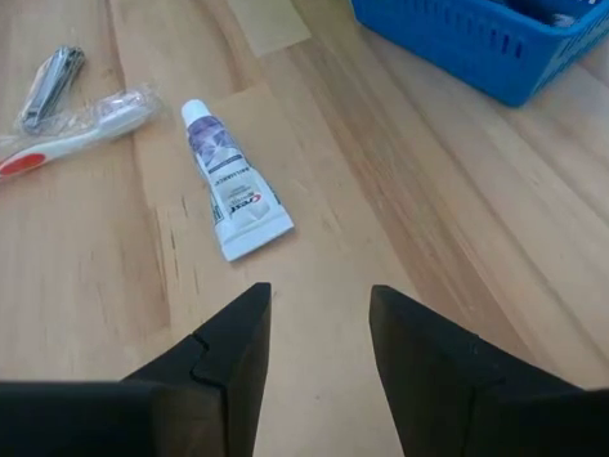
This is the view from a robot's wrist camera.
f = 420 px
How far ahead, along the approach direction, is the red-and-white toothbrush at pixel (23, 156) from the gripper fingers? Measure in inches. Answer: 6.4 inches
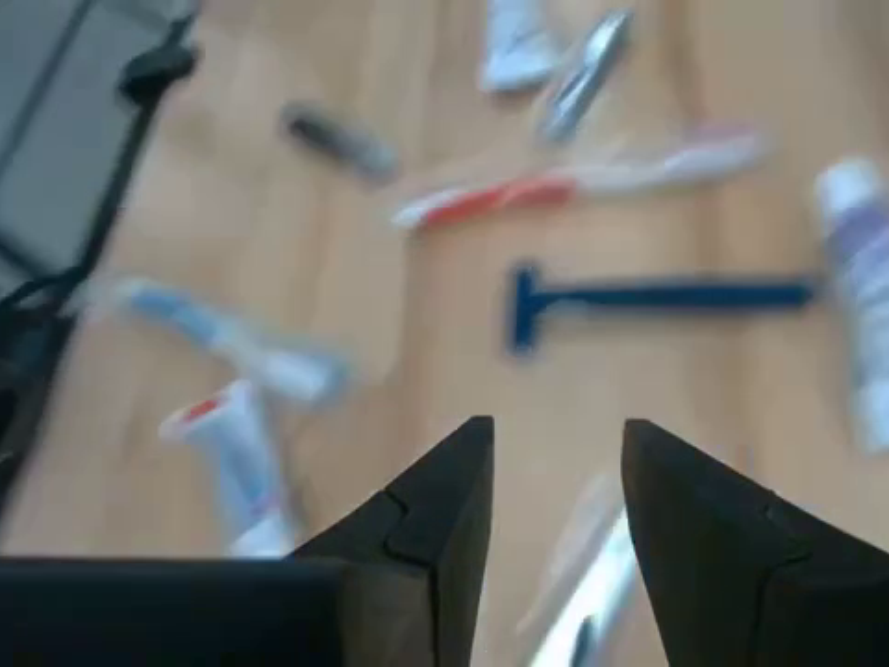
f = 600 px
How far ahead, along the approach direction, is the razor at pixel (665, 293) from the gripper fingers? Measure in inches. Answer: 4.7 inches
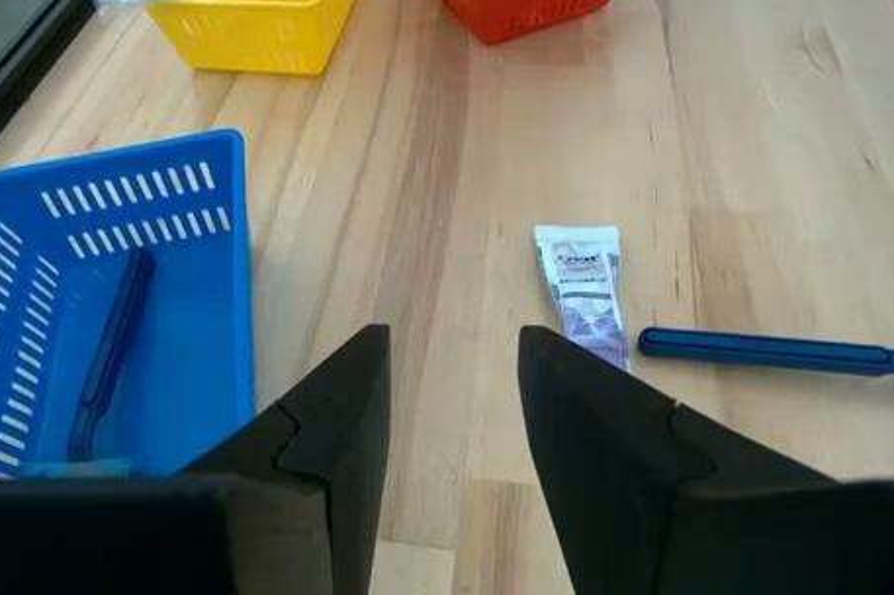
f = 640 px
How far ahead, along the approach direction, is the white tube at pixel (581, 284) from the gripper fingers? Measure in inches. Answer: 5.6 inches
